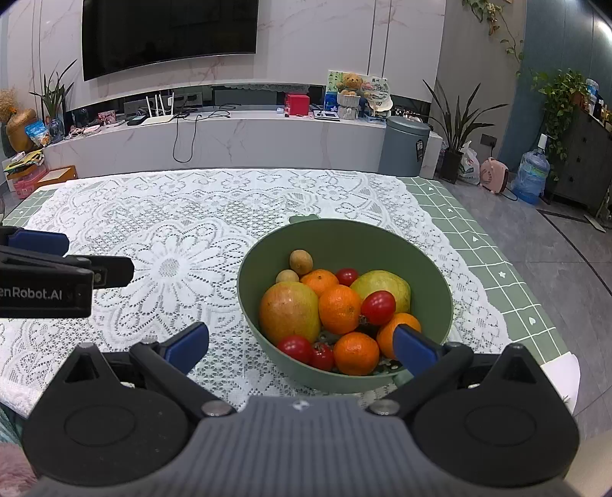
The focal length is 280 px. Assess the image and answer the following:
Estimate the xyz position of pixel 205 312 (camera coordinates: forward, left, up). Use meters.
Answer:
(0.312, 0.110, -0.063)

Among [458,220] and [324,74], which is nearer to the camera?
[458,220]

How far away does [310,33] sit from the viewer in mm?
1352

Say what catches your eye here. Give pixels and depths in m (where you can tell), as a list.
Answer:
- green bowl [344, 241]: 0.330 m
- green-yellow mango [383, 285]: 0.278 m
- lace tablecloth [191, 214]
- white paper [562, 373]
- grey bin [406, 147]: 1.378 m

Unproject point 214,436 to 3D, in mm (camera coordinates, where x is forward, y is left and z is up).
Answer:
(45, 16, -34)

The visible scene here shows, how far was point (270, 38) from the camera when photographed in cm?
135.7

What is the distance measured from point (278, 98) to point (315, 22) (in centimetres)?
58.3

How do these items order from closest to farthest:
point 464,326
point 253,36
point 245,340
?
1. point 245,340
2. point 464,326
3. point 253,36

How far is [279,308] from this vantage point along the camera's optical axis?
25.5cm

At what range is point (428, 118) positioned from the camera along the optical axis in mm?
1704

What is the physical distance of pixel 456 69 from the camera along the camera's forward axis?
145.6 cm

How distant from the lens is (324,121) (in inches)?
59.33

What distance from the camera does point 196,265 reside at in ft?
1.217

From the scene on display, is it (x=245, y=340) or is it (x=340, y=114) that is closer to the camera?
(x=245, y=340)

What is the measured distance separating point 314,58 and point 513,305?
5.696ft

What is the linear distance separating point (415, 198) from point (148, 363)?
1.960 feet

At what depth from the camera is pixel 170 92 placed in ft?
4.913

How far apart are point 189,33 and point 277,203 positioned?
5.007ft
